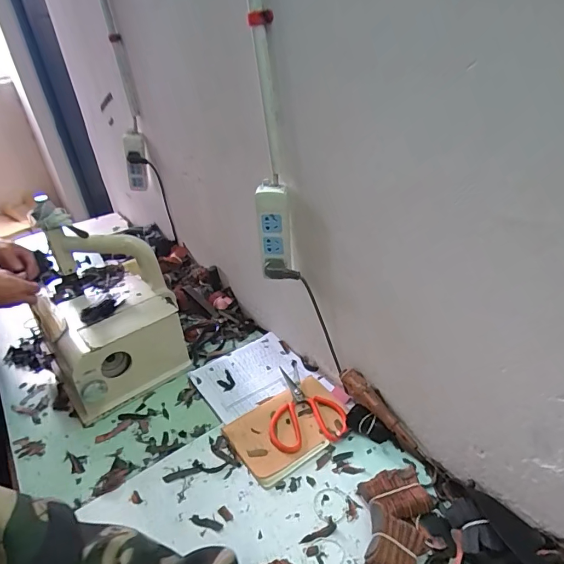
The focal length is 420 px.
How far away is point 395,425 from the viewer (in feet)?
2.26

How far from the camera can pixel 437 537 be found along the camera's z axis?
56.3 centimetres

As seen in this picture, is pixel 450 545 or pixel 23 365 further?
pixel 23 365

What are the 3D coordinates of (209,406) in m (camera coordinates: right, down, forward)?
(-0.138, 0.238, 0.805)

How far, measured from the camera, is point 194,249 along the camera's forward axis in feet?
4.11

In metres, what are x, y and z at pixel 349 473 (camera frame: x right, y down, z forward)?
(0.105, 0.300, 0.661)

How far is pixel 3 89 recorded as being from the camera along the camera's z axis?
7.346 ft

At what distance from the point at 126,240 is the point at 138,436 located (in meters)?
0.41

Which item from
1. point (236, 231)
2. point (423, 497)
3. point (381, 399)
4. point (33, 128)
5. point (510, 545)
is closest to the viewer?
point (510, 545)

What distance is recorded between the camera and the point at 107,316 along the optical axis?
846 millimetres

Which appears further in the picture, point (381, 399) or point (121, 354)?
point (121, 354)

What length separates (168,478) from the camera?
2.221 feet

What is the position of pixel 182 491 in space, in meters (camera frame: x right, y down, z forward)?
(-0.155, 0.326, 0.657)

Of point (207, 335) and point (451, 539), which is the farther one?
point (207, 335)

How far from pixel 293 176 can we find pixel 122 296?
465 millimetres

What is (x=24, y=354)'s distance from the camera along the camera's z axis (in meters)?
0.96

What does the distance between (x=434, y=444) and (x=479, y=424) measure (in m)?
0.11

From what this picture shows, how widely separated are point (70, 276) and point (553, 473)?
950 mm

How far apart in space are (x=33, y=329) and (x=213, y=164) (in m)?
0.60

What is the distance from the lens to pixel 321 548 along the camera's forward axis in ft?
1.87

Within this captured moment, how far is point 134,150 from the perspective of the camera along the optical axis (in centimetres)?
111.3

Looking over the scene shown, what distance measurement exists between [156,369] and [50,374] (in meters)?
0.27

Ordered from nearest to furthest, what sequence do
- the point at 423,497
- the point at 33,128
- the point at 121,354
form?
1. the point at 423,497
2. the point at 121,354
3. the point at 33,128
